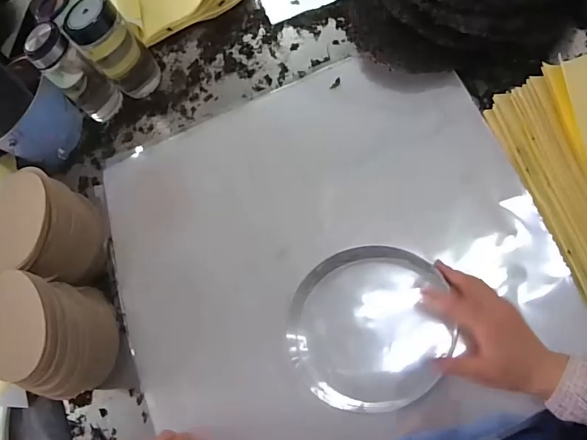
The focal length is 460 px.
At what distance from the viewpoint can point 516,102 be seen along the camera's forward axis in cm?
47.5

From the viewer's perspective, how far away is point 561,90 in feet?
1.42

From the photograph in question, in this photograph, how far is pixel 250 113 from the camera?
24.03 inches

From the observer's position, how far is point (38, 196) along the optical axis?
526mm

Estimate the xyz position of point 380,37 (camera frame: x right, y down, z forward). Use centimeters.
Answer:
(11.5, -24.2, 56.2)

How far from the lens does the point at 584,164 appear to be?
0.43 metres

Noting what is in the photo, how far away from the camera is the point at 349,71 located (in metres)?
0.59

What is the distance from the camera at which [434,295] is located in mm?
418

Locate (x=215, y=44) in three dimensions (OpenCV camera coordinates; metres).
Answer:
(-0.128, -0.279, 0.684)

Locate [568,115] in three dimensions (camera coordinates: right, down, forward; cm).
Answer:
(30.7, -10.8, 42.9)

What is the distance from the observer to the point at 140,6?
72.5 cm

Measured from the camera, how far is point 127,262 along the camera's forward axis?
1.915ft
